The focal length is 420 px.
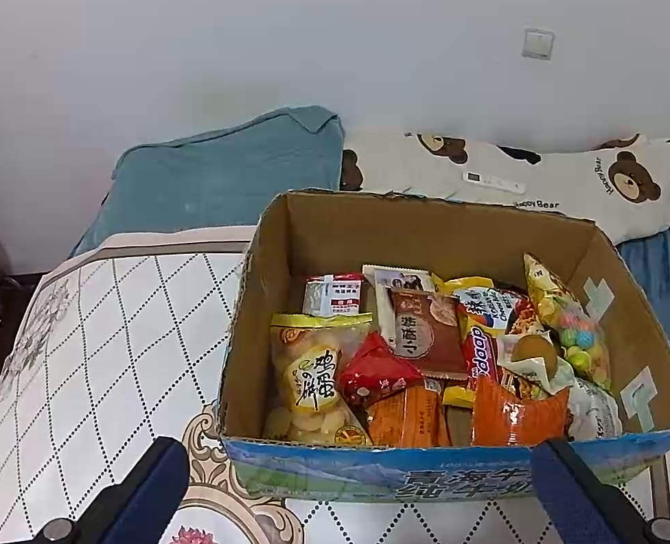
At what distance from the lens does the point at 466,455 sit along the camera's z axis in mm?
211

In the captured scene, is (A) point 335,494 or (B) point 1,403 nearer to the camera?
(A) point 335,494

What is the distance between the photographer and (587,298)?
39.3 centimetres

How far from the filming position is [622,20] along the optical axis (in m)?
0.78

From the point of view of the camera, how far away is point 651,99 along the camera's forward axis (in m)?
0.90

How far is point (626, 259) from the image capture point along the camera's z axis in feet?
2.94

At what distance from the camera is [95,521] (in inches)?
2.49

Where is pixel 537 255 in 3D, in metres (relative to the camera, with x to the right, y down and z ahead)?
(0.214, -0.021, 0.413)

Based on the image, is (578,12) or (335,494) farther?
(578,12)

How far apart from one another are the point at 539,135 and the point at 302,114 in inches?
26.41

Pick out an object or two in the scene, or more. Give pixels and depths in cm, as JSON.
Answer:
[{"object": "open cardboard box", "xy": [640, 332], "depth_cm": 30.1}, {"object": "white remote", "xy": [493, 183], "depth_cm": 102.6}, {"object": "bear-print pillow", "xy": [561, 173], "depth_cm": 98.7}, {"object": "red pack", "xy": [376, 375], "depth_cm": 29.7}, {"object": "teal pillow", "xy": [225, 173], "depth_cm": 109.3}, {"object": "brown biscuit pack", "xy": [424, 335], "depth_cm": 34.7}]

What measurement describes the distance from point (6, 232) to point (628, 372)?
212.0 cm

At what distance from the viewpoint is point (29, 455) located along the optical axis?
12.54 inches

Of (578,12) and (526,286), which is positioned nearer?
(526,286)

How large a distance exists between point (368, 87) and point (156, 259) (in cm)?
80.5

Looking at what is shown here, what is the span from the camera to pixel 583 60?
0.89m

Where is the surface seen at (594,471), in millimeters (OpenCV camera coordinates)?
(189, 142, 240)

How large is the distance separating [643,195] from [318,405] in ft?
3.44
